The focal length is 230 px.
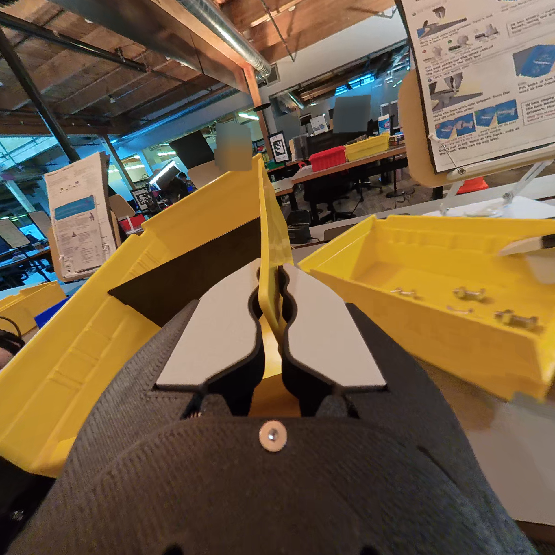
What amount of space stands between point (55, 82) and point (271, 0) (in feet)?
13.21

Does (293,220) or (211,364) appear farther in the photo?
(293,220)

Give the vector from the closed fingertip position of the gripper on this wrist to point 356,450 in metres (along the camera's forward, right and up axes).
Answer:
(-0.097, 0.018, -0.045)

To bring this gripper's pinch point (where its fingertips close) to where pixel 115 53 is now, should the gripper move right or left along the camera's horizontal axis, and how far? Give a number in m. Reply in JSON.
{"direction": "left", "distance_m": 2.828}

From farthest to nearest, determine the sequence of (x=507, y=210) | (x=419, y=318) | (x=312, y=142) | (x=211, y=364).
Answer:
(x=312, y=142) > (x=507, y=210) > (x=419, y=318) > (x=211, y=364)

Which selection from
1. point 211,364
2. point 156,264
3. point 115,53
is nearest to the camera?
point 211,364

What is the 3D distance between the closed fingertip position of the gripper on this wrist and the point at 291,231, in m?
0.61

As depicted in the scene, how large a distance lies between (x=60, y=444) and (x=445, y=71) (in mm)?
752

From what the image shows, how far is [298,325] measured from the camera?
0.271 feet

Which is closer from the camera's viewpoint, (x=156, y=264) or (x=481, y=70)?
(x=156, y=264)

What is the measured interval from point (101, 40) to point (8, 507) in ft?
19.52

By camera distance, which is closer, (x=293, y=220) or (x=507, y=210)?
(x=507, y=210)

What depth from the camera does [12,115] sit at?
475.9 centimetres

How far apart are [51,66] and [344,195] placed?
18.347 ft

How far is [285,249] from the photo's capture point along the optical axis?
0.21 m

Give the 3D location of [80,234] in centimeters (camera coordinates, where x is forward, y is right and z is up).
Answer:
(89.9, -75.9, 16.7)

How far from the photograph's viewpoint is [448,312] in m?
0.22

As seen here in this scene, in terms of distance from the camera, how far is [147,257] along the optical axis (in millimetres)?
326

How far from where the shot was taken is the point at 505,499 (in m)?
0.18

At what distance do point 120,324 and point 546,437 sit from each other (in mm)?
412

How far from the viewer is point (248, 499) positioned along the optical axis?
0.136 ft

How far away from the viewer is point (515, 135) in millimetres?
422

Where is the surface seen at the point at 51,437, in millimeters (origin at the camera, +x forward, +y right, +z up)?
(169, -164, -117)

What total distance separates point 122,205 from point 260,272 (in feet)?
8.98

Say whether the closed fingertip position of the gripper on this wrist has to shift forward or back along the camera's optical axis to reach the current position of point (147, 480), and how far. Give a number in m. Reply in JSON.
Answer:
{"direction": "back", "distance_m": 0.100}

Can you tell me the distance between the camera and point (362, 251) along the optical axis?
46.8 cm

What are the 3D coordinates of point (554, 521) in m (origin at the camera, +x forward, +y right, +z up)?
(0.162, 0.192, -0.169)
